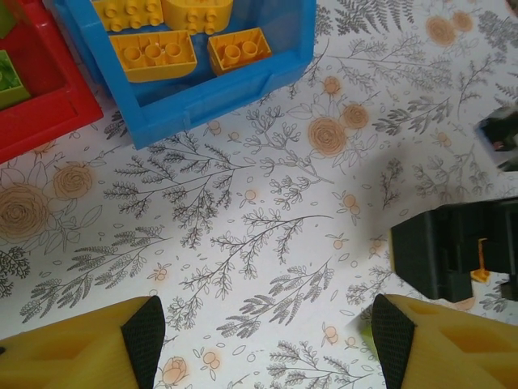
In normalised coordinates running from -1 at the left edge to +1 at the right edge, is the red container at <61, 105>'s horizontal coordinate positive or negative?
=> negative
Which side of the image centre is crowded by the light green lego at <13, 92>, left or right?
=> left
